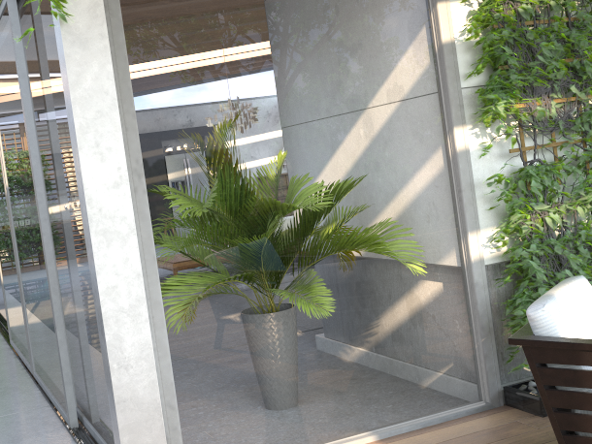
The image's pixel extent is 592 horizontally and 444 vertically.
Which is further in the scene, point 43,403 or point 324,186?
point 43,403

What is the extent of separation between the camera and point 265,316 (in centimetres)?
413

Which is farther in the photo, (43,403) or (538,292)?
(43,403)

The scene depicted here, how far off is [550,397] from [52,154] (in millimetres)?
3059

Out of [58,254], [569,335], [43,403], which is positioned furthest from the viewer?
[43,403]

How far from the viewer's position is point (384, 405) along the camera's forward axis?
441 centimetres

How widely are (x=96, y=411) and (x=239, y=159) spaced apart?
180 centimetres

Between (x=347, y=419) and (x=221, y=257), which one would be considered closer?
(x=221, y=257)

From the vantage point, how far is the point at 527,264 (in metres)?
4.54

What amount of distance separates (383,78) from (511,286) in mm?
1356

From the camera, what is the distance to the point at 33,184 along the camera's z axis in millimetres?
5288

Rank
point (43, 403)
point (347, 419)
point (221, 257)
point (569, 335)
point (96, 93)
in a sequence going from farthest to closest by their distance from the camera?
point (43, 403)
point (347, 419)
point (221, 257)
point (96, 93)
point (569, 335)

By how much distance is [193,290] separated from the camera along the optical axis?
3982mm

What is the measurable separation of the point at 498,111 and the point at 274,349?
175 cm

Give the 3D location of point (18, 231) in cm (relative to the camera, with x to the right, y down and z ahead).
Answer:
(-211, 7, 644)

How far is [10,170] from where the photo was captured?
252 inches

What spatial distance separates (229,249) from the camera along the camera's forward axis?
406 centimetres

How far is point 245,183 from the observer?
408cm

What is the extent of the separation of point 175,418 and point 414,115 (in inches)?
75.9

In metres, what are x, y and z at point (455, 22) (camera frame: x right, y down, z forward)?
(0.83, -1.04, 4.54)

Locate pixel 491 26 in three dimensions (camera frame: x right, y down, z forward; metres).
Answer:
(1.00, -1.01, 4.48)

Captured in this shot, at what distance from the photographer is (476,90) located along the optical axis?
15.1 ft

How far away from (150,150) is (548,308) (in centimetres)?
182
